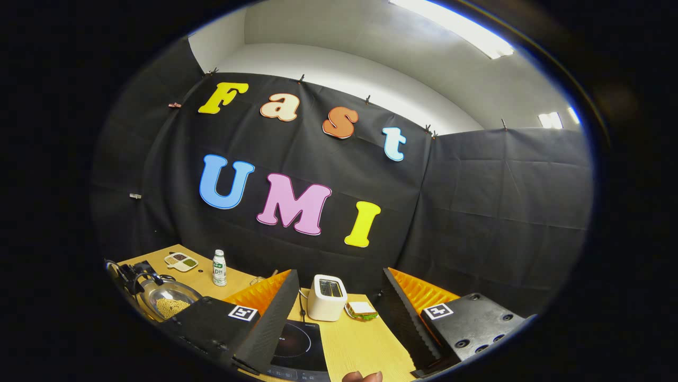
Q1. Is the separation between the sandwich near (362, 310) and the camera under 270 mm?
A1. no

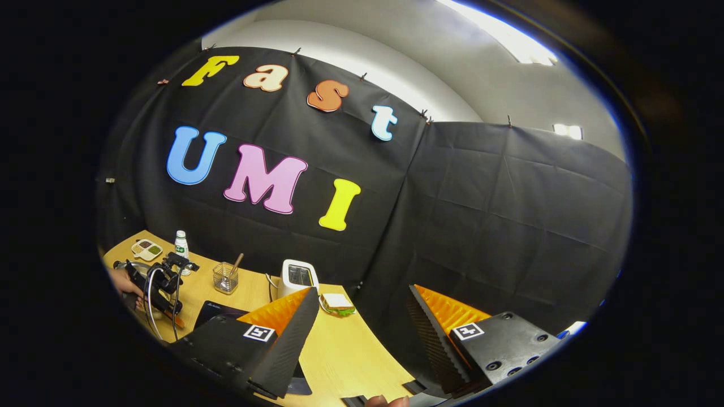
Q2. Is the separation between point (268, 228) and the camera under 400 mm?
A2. no

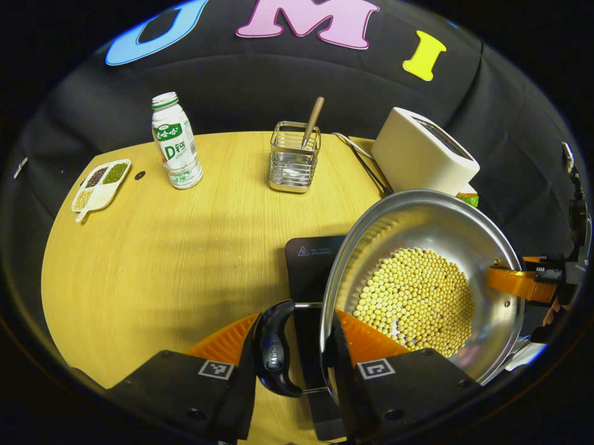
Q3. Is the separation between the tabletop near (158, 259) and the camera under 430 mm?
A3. yes

